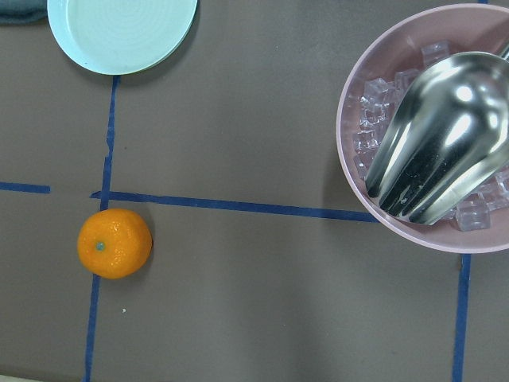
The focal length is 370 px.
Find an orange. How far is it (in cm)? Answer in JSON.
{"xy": [114, 238], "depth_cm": 37.7}
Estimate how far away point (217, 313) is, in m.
0.412
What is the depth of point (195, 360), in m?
0.414
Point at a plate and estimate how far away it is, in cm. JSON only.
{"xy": [108, 36], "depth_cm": 44.2}
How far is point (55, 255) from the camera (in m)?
0.443
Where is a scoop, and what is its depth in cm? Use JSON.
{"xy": [446, 141], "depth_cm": 30.8}
